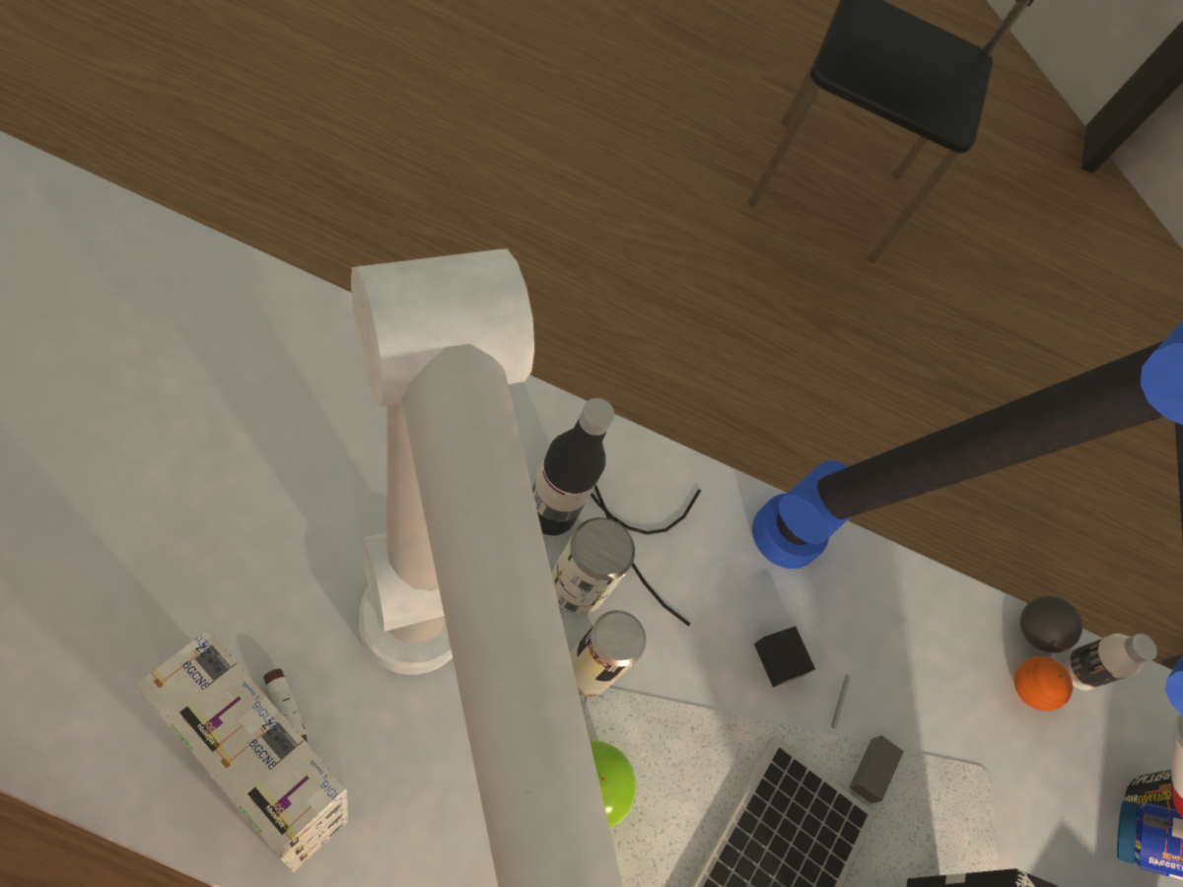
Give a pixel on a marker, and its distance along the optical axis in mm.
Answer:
[284, 700], 866 mm

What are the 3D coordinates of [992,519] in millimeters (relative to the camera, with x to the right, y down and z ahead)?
(1007, 192, 2295)

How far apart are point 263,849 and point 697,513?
1.868 feet

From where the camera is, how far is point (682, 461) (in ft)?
3.647

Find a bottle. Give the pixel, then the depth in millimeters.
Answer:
[1108, 659], 1033 millimeters

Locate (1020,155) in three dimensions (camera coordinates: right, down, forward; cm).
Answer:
(141.6, -95.1, 301.2)

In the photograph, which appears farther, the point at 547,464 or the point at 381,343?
the point at 547,464

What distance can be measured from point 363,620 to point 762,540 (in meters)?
0.457

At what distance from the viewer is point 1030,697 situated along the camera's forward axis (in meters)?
1.035

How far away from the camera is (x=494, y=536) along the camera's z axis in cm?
49.7

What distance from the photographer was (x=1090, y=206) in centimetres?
297.2

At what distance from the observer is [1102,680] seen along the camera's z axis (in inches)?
41.61

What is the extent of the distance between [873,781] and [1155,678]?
43.9 centimetres

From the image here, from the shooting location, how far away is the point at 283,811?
0.637 m

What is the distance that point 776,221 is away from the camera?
2.608m

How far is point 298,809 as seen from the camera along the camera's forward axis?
639mm

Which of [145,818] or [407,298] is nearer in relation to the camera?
[407,298]

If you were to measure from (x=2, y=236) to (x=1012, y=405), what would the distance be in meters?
1.079

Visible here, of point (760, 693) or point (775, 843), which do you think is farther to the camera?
point (760, 693)
